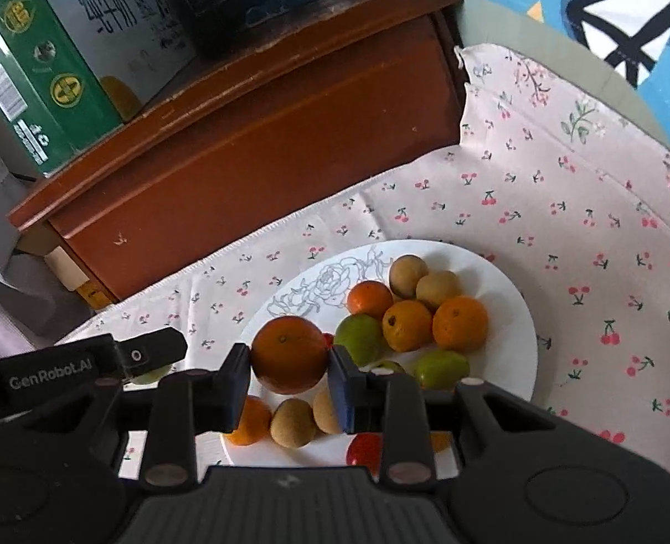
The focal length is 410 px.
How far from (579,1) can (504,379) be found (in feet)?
0.690

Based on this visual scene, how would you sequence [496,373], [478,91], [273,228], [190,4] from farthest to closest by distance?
[190,4]
[273,228]
[478,91]
[496,373]

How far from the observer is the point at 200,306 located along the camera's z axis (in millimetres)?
367

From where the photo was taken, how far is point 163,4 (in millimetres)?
433

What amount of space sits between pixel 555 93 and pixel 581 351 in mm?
163

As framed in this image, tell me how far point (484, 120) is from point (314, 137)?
0.518ft

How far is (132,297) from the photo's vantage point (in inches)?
16.43

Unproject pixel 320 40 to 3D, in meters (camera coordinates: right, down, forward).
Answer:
(-0.008, -0.184, 0.292)

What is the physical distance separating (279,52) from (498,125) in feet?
0.637

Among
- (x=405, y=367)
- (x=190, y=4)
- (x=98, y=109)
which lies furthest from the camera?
(x=190, y=4)

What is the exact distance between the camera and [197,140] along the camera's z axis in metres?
0.336

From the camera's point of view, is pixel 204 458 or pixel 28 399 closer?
pixel 28 399

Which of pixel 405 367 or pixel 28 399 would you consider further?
pixel 405 367

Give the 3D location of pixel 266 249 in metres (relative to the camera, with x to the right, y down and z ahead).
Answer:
(-0.066, -0.022, 0.389)

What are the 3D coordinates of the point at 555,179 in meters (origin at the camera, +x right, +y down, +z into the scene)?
(0.167, -0.067, 0.272)

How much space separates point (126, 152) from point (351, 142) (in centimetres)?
20.5

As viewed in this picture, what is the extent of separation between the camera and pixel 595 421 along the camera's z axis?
171 mm

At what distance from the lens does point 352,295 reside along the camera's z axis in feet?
0.876

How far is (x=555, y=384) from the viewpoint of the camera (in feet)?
0.648

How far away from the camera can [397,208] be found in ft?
1.167

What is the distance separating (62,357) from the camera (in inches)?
4.34

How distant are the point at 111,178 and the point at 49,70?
0.121m

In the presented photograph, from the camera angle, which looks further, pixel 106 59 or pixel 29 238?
pixel 29 238
